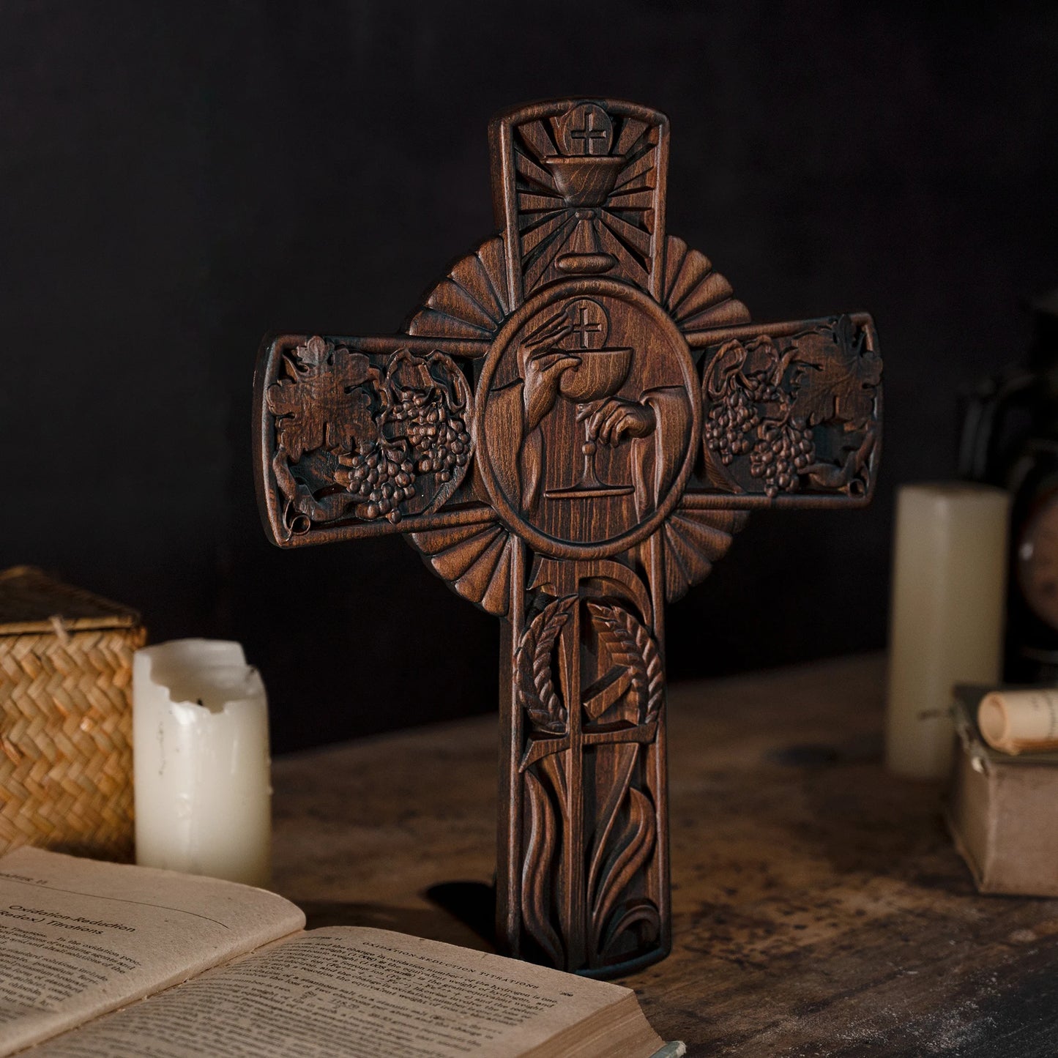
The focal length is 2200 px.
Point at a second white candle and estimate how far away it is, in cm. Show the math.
Position in the image: (202, 762)
Opposite edges: (187, 639), (215, 876)
Apparent span = √((215 − 187)² + (876 − 639)²) = 239 px
Actual span ≈ 8.6 cm
Distance from the camera = focal length × actual span ÷ apparent span = 2200 × 8.6 ÷ 239 = 79.2 cm
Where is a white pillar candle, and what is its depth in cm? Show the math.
Position in the image: (943, 616)
Opposite edges: (917, 777), (962, 482)
Apparent span = √((962 − 917)² + (777 − 482)²) = 298 px
Actual span ≈ 13.5 cm
Distance from the camera = focal length × actual span ÷ apparent span = 2200 × 13.5 ÷ 298 = 99.7 cm
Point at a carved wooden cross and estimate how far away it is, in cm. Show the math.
Position in the image: (572, 485)
Opposite edges: (572, 99), (572, 968)
Apparent span = 968 − 99 = 869 px
Actual span ≈ 29.1 cm
Distance from the camera = focal length × actual span ÷ apparent span = 2200 × 29.1 ÷ 869 = 73.7 cm
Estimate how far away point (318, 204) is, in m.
1.019
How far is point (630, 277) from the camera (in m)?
0.741
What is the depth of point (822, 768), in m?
1.008
